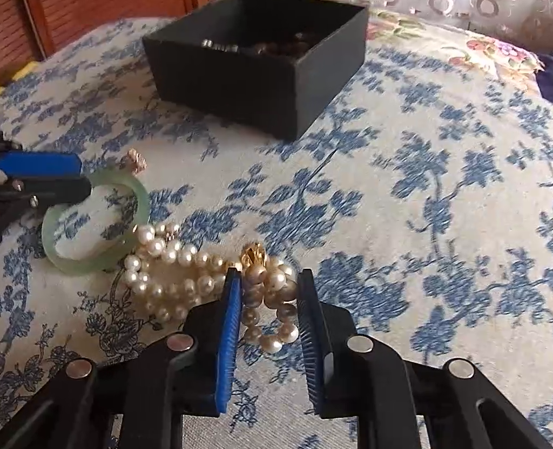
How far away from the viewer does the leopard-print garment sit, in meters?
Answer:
not in frame
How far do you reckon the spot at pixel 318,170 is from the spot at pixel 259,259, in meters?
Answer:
0.076 m
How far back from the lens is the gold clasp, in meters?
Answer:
0.136 m
